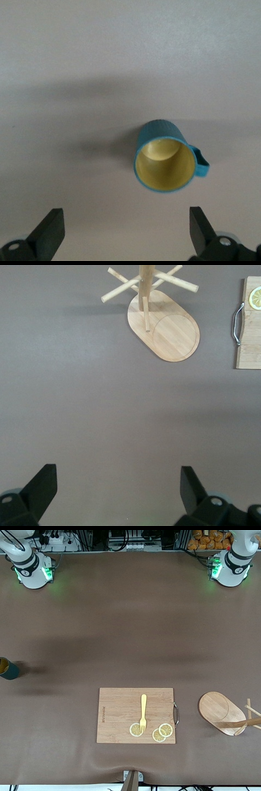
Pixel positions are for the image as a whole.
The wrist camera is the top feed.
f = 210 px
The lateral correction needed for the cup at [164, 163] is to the right.
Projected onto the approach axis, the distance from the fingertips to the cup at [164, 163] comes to 20.3 cm.
